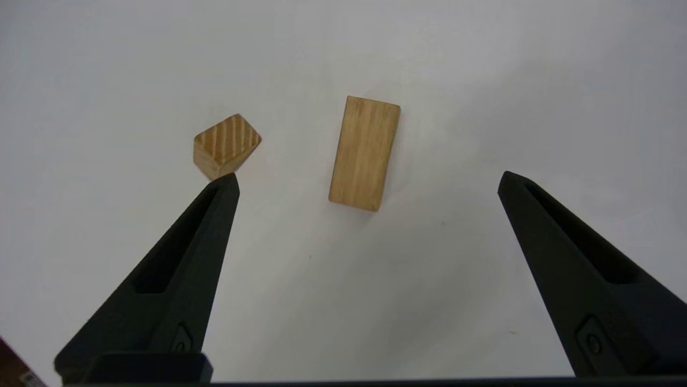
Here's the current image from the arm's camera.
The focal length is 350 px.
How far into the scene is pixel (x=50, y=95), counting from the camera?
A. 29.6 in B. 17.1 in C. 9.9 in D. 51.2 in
C.
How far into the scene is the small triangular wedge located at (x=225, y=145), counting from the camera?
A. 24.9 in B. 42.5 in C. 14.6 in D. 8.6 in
D.
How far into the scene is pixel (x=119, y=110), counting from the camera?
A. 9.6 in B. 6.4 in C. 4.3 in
A.
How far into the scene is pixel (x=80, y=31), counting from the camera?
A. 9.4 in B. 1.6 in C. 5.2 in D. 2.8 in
A.
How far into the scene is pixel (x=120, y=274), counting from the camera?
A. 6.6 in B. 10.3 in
B.
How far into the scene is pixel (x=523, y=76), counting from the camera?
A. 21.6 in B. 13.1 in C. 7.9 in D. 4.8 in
C.
